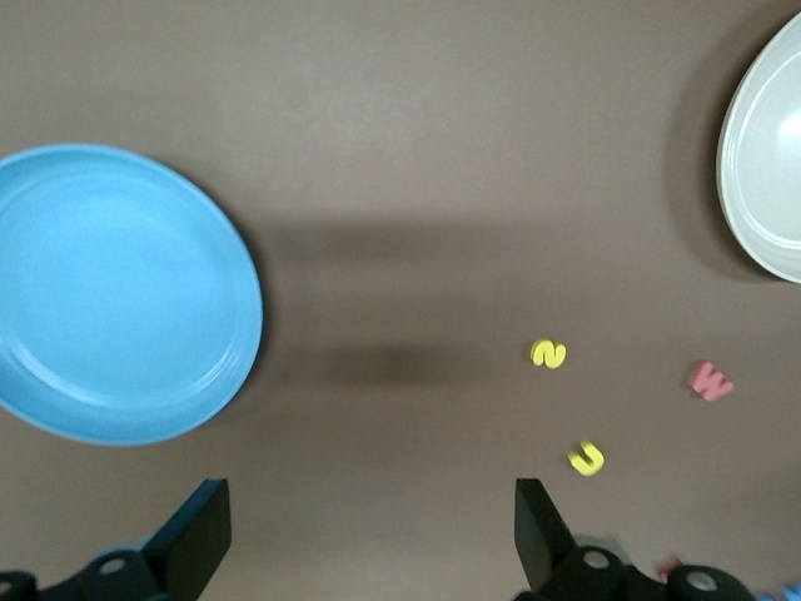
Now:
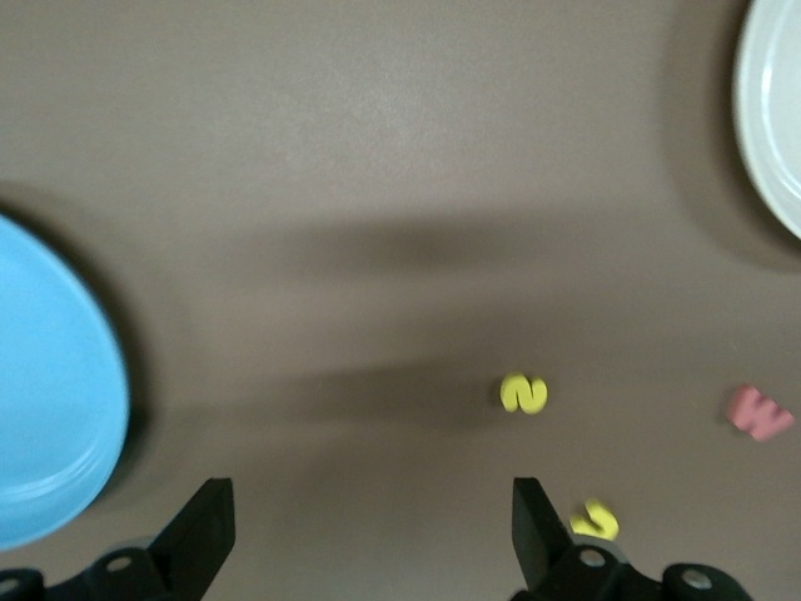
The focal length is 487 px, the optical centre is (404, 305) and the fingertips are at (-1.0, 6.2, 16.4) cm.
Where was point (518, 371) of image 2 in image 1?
[545, 337]
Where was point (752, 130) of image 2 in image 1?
[727, 180]
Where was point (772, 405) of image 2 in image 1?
[720, 375]
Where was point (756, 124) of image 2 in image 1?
[730, 176]
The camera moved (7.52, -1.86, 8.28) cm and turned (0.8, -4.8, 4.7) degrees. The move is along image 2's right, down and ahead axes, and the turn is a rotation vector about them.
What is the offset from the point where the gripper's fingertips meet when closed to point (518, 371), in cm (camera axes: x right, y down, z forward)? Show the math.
In image 1: (545, 337)
Lens distortion: small
Without the rotation = (545, 337) rotated by (-0.8, 4.8, -4.7) degrees = (593, 331)
Shift in x = 593 - 518 = 75 px
Pixels from centre = 593 - 404 = 189 px
Depth = (focal length * move right - pixels from centre * move ahead) / shift = (487 * 7.52 - 189 * 8.28) / 75 = (3662.24 - 1564.92) / 75 = 2097.32 / 75 = 28.0 cm
Right of the camera = (x - centre x) * depth / focal length = (518 - 404) * 28.0 / 487 = 6.6 cm
Down from the camera = (y - centre y) * depth / focal length = (371 - 305) * 28.0 / 487 = 3.8 cm
Offset = (right, down, depth) - fingertips = (6.6, 3.8, 28.0) - (-1.0, 6.2, 16.4) = (7.6, -2.4, 11.6) cm
Is that point where the fingertips would close? no
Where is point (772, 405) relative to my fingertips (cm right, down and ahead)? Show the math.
In image 1: (720, 375)
Lens distortion: small
Without the rotation = (720, 375) rotated by (-0.8, 4.8, -4.7) degrees = (787, 357)
Shift in y = 357 - 405 = -48 px
Pixels from centre = 357 - 305 = 52 px
Depth = (focal length * move down - pixels from centre * move ahead) / shift = (487 * (-1.86) - 52 * 8.28) / (-48) = (-905.82 - 430.56) / (-48) = -1336.38 / (-48) = 27.8 cm
Right of the camera ≈ 21.3 cm
Down from the camera ≈ 5.8 cm
Offset = (right, down, depth) - fingertips = (21.3, 5.8, 27.8) - (-1.0, 6.2, 16.4) = (22.3, -0.4, 11.4) cm
Is that point where the fingertips would close? no
